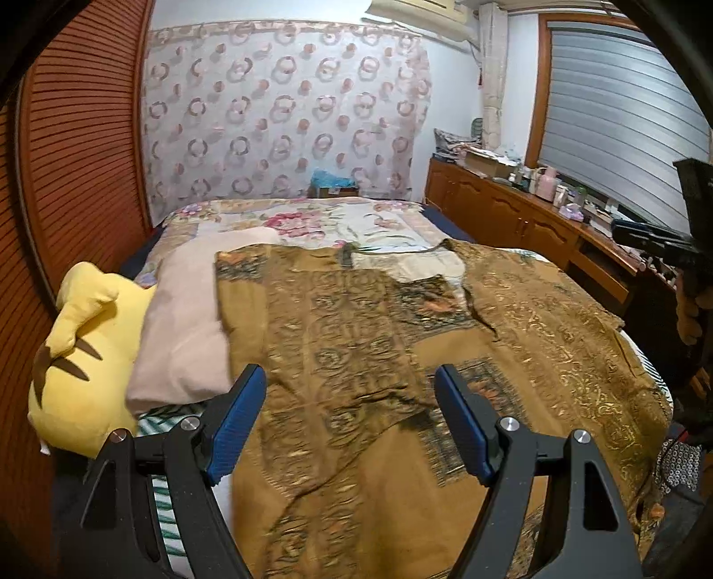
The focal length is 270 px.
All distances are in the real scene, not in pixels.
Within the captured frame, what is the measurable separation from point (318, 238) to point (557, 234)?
4.153 feet

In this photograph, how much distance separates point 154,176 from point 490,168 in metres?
2.372

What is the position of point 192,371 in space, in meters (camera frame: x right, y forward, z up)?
(-0.112, 0.169, -0.050)

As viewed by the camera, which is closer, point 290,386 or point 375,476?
point 375,476

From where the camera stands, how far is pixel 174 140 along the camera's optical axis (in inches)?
54.79

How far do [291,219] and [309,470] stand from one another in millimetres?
1138

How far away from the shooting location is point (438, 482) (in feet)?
0.479

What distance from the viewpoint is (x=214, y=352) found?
185mm

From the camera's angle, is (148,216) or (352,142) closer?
(148,216)

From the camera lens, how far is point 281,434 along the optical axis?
0.541 feet

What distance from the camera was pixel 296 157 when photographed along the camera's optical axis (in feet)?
5.932

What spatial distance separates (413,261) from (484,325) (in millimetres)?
144

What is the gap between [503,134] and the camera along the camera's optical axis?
5.545 feet

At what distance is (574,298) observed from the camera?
364 millimetres

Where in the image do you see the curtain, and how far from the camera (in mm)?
[285, 116], 1593 mm

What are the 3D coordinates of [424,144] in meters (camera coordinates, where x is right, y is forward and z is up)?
(0.635, 2.016, 1.330)

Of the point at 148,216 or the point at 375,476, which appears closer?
the point at 375,476

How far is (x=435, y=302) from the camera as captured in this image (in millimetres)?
301
